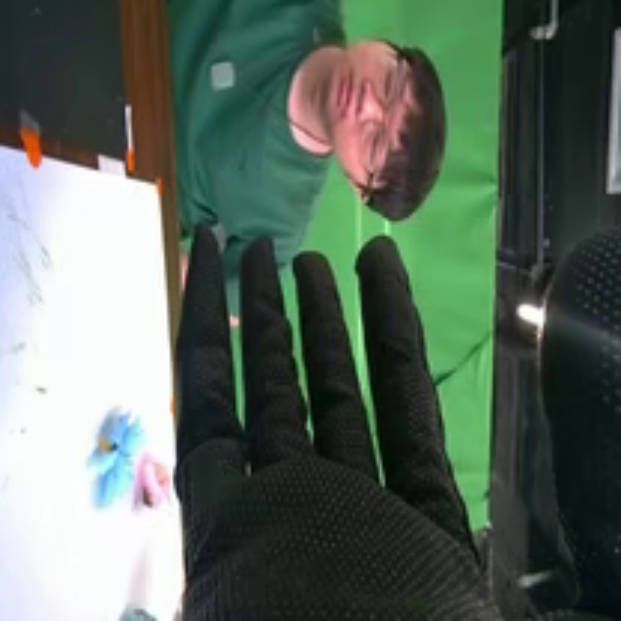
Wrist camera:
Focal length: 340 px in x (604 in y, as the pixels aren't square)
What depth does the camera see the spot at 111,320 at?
0.29 meters

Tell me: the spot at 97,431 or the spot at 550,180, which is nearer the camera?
The spot at 97,431

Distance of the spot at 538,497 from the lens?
2.59 meters

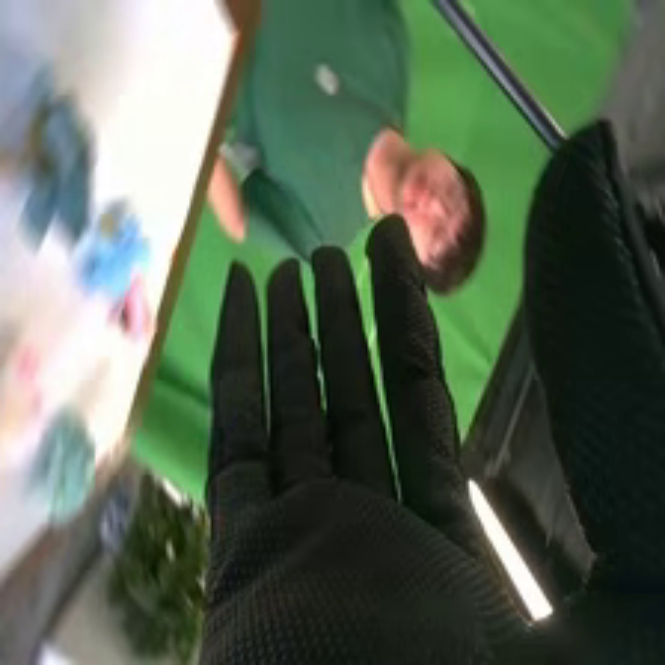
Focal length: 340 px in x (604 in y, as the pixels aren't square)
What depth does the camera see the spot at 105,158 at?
0.21 meters

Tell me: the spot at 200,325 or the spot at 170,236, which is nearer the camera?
The spot at 170,236

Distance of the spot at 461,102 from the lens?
1.31 meters

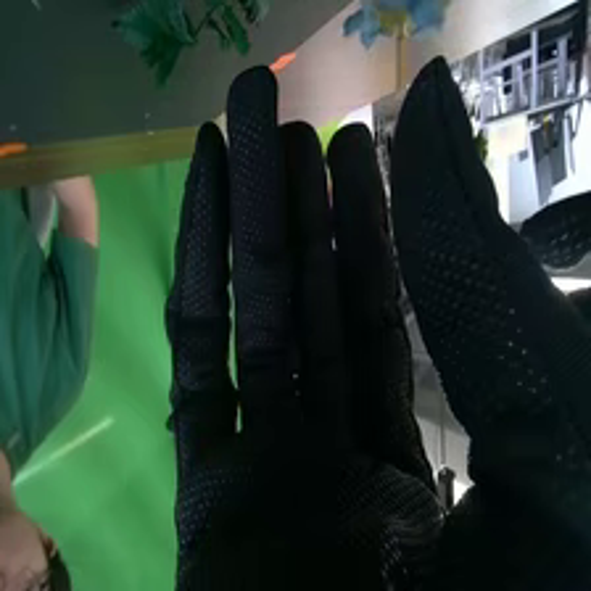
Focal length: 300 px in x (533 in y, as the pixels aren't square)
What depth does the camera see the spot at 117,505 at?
1.16 meters

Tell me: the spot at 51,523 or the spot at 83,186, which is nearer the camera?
The spot at 83,186

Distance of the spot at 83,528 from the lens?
1.10 meters

